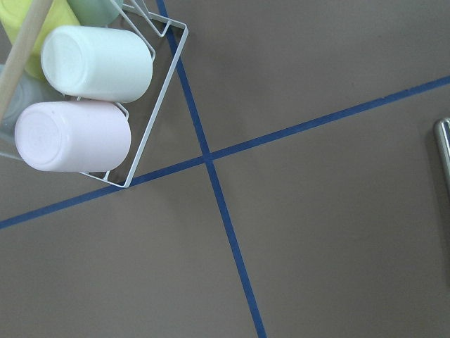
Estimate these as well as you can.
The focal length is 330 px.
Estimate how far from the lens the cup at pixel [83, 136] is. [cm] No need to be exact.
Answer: 28 cm.
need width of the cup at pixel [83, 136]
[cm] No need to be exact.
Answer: 6 cm.
